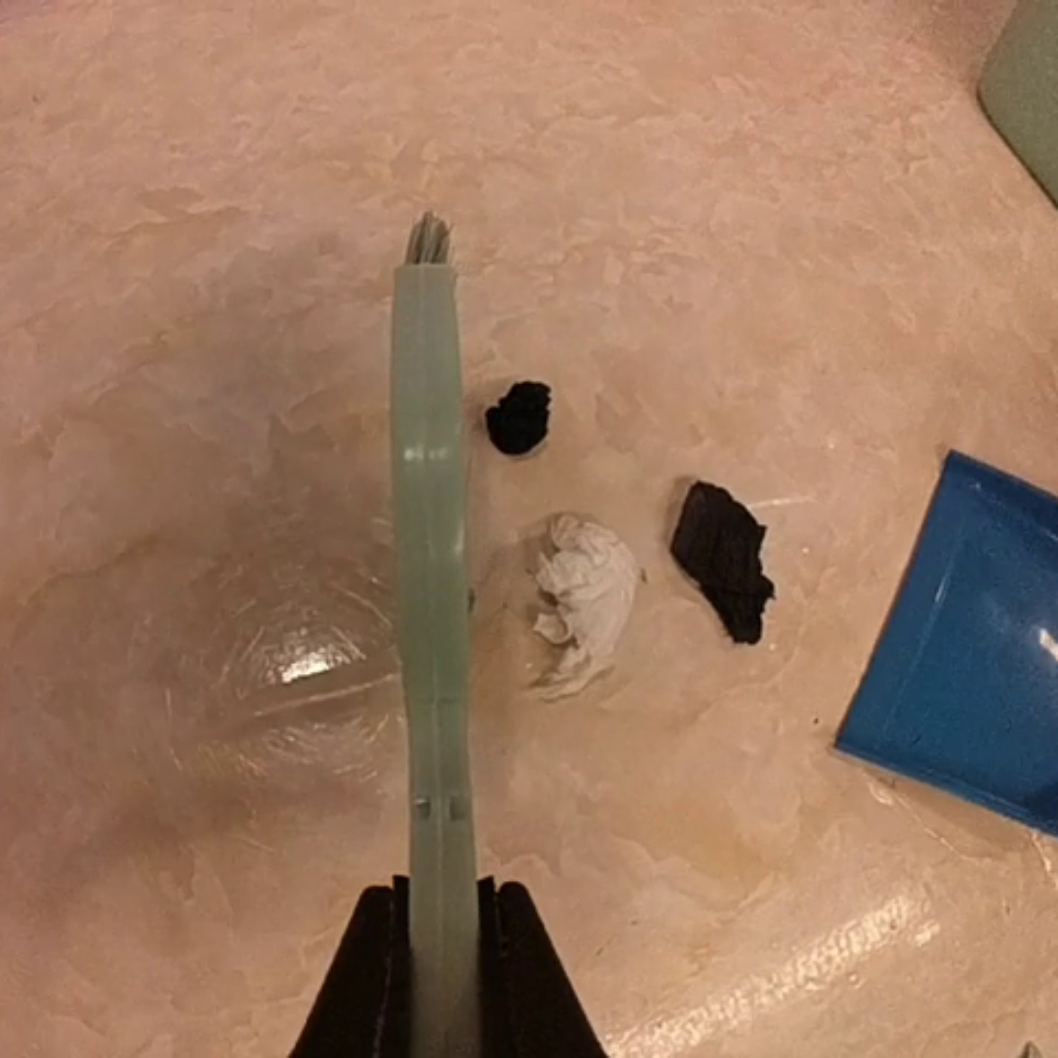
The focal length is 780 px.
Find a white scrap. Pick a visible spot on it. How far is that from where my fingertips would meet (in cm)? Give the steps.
Where the fingertips would meet: at (441, 915), depth: about 9.4 cm
White scrap: at (589, 578), depth: about 24.0 cm
Ahead = object depth - fingertip depth = 24.0 - 9.4 = 14.6 cm
Right of the fingertips: about 4.8 cm
Down from the fingertips: about -3.6 cm
Straight-line distance = sqrt(ahead^2 + right^2 + down^2) = sqrt(14.6^2 + 4.8^2 + (-3.6)^2) = 15.8 cm
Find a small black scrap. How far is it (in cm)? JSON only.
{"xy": [717, 545], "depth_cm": 23.9}
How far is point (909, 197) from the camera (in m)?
0.299
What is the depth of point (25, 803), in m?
0.214
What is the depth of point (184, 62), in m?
0.313
